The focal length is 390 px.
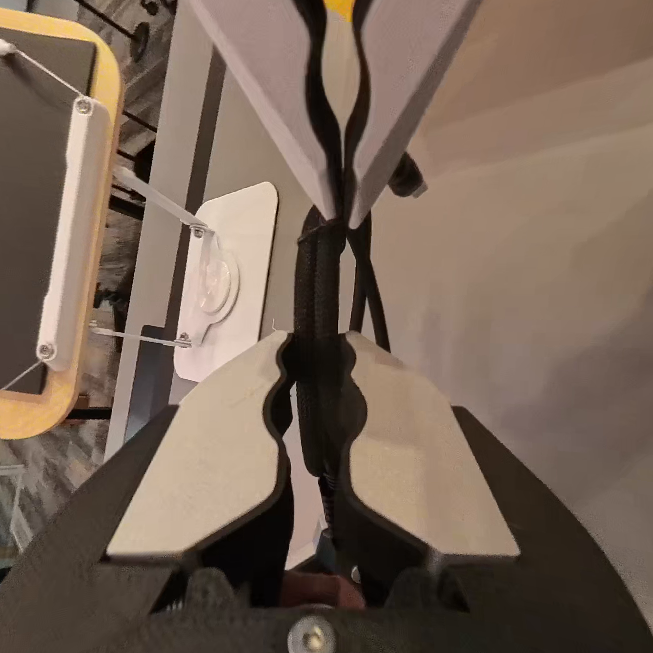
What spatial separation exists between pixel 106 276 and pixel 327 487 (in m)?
2.958

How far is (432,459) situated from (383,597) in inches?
3.54

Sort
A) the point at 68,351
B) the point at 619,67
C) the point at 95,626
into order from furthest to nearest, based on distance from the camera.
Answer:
the point at 68,351 → the point at 619,67 → the point at 95,626

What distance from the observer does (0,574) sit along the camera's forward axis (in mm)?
1316

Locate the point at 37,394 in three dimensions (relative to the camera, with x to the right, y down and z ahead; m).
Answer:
(-0.232, 0.056, 0.302)

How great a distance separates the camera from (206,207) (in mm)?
515

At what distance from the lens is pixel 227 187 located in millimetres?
499

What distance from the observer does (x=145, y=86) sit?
8.819 ft

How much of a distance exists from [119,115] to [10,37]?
0.323 feet

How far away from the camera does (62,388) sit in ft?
1.019

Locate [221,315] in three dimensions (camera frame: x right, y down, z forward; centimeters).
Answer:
(-12.1, -0.8, 44.8)

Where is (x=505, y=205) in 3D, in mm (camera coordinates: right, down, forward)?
(115, -75, 269)

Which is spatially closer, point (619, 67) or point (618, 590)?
point (618, 590)

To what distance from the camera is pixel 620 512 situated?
0.196m

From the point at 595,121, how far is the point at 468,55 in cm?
11.2

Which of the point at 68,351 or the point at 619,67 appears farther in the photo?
the point at 68,351

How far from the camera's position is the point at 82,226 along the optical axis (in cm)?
31.2

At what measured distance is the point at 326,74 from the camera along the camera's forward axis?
410mm

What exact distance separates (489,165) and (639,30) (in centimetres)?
9.1

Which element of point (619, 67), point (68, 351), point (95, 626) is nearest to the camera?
point (95, 626)

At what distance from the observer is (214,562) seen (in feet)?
0.196

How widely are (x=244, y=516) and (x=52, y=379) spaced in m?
0.323
